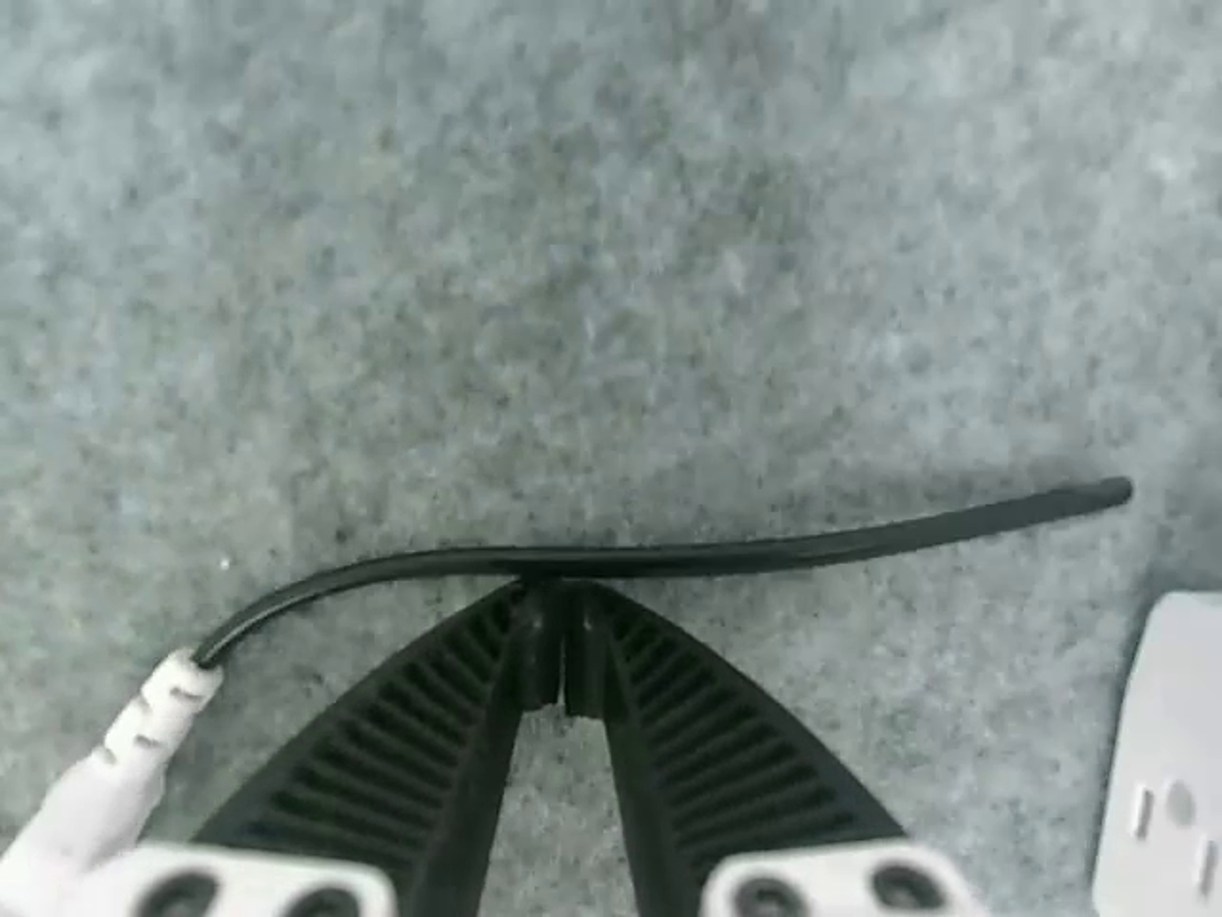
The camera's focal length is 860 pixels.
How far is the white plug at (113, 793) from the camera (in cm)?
11.5
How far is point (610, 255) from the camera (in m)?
0.114
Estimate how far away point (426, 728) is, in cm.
9.3
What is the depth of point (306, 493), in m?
0.118
